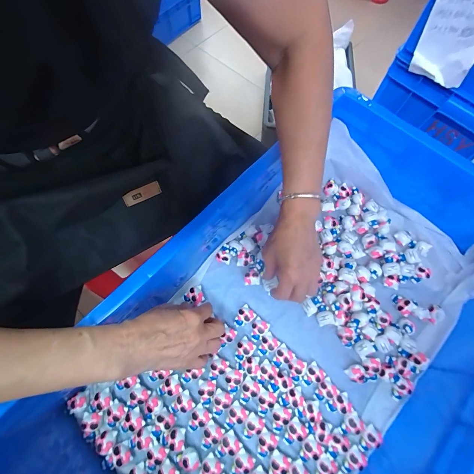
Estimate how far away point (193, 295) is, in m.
0.418
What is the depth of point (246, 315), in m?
0.405
